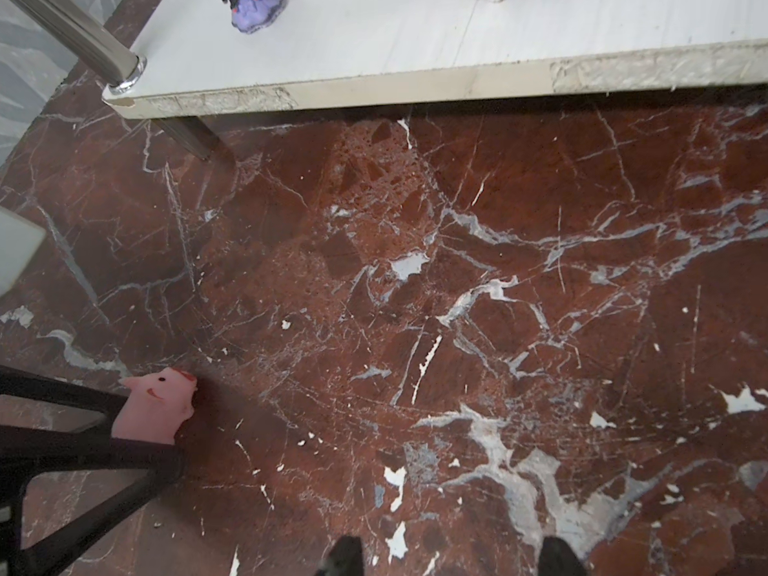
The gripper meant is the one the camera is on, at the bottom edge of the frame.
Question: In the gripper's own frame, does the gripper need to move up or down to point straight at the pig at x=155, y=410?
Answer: Down.

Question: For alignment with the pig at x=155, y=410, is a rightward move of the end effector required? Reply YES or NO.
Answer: NO.

